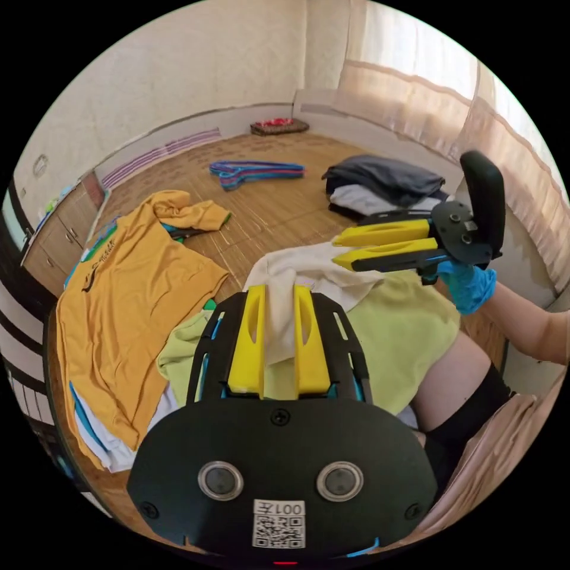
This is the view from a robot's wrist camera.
Query: For this image, determine the depth of the point at <388, 301>. Answer in cm. Leave out the unit.
Result: 26.2
Query: Next, the distance between the point at <388, 301> and the point at <317, 347>. Answer in cm. Leave out the unit.
Result: 24.6
Query: Find the distance between the point at <215, 261> and the camera. Answer in cm. Leave out the unit.
Result: 36.1
Query: Depth to the point at <421, 347>, please. Answer in cm. Leave out the unit.
Result: 20.1
Query: What's the extra depth of the point at <328, 176> beyond the point at <317, 347>? Answer in cm. Leave out the unit.
Result: 38.5
